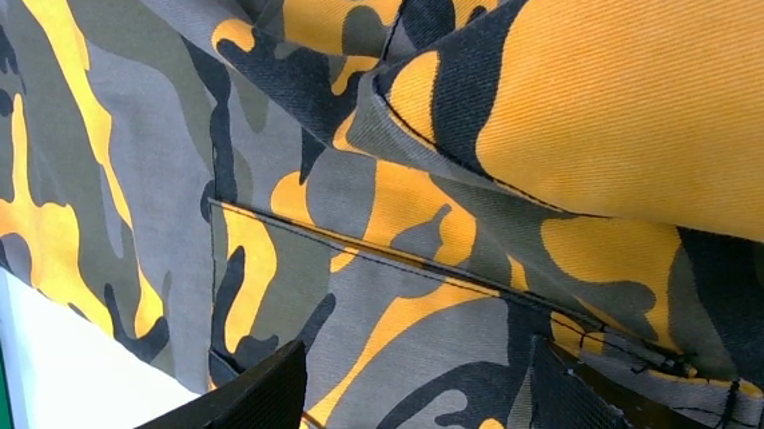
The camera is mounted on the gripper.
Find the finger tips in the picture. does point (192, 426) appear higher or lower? lower
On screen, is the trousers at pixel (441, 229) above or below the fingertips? above
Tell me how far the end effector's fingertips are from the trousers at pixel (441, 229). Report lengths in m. 0.043 m
